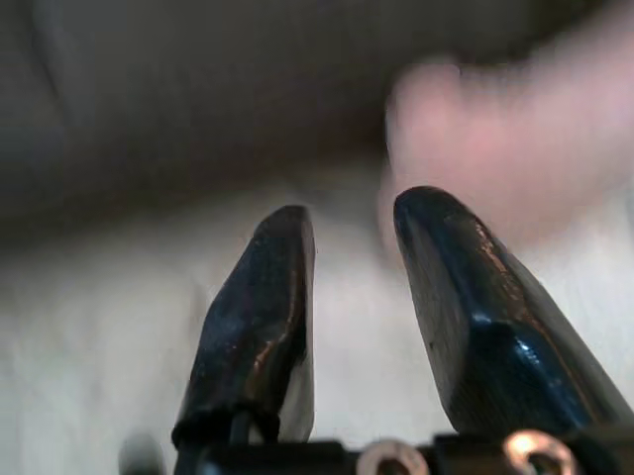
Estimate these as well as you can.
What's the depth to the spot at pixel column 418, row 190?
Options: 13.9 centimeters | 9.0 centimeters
9.0 centimeters
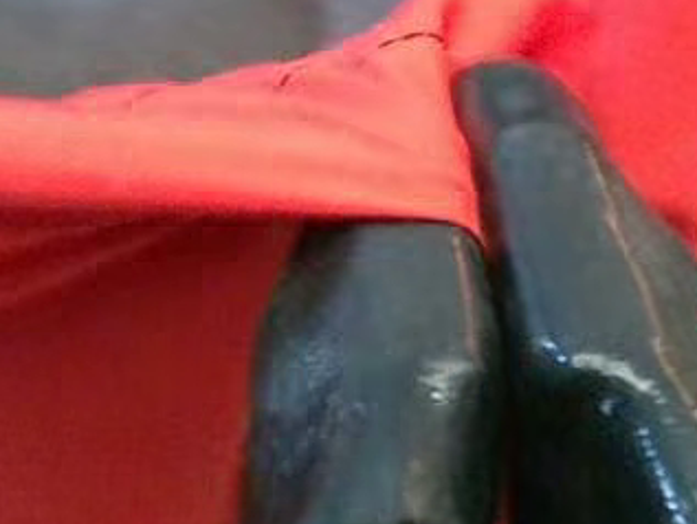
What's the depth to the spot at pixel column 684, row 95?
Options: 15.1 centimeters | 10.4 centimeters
10.4 centimeters
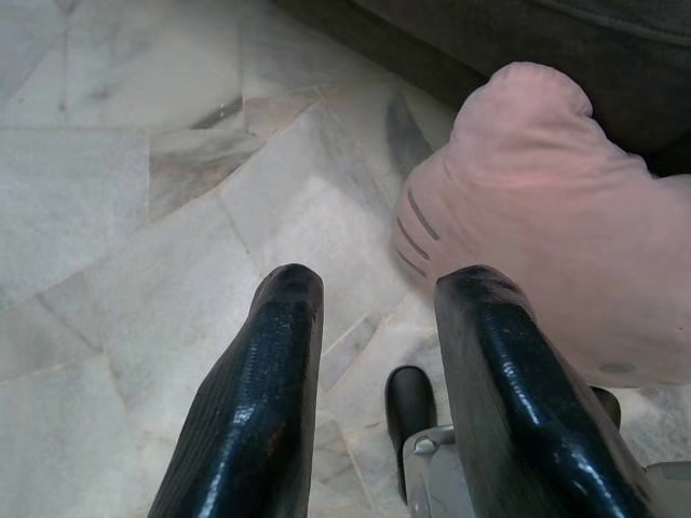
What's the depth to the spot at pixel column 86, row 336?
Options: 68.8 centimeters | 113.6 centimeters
68.8 centimeters
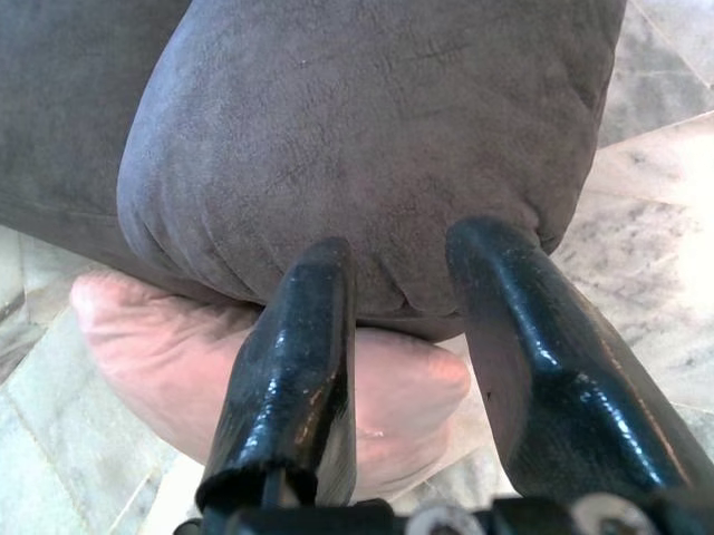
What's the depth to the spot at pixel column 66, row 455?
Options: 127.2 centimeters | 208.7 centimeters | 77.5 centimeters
77.5 centimeters
